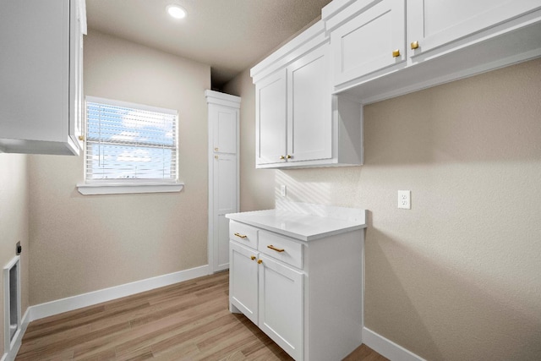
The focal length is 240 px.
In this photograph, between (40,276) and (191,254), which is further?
(191,254)

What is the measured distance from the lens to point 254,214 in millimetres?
2441

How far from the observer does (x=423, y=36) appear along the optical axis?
1195 mm

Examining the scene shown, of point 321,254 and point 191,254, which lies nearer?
point 321,254

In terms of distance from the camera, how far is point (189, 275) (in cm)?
317

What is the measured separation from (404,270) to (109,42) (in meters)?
3.53

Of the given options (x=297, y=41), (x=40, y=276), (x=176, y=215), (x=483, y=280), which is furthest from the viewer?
(x=176, y=215)

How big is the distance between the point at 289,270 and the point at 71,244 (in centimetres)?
226

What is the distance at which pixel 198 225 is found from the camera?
3.25m

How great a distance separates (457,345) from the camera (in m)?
1.44

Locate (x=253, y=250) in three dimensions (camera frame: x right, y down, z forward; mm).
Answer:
(-143, 579, 2018)

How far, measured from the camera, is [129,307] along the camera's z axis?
8.20ft

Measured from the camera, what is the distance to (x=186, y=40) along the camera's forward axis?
272 cm

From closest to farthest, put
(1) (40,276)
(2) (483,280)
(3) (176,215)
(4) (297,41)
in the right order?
(2) (483,280)
(4) (297,41)
(1) (40,276)
(3) (176,215)

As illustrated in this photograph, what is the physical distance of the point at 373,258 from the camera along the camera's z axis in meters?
1.87

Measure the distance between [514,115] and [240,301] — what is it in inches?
90.0

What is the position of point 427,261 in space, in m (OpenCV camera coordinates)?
(1.01, 0.52, 1.58)

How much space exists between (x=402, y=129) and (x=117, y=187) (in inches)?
110

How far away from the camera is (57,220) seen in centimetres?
238

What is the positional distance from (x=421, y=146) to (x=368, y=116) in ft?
1.53

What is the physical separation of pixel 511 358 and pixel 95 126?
3655mm

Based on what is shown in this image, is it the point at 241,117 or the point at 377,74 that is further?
the point at 241,117

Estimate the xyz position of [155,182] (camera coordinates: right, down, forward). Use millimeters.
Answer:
(-1377, 20, 2918)
